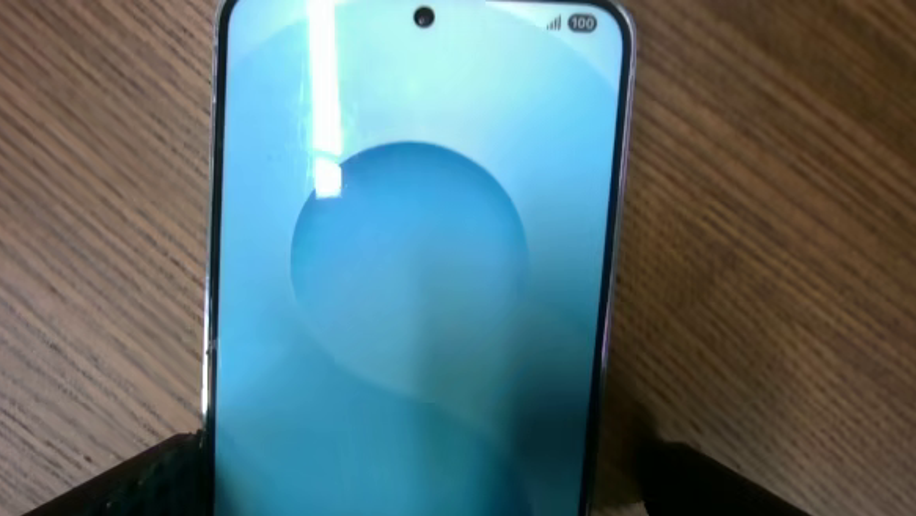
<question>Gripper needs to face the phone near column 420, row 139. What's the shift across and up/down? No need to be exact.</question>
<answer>2 millimeters to the left; 56 millimeters up.</answer>
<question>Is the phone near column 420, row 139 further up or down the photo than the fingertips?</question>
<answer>Up.</answer>
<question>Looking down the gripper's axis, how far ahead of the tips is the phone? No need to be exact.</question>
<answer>Approx. 20 millimeters.</answer>
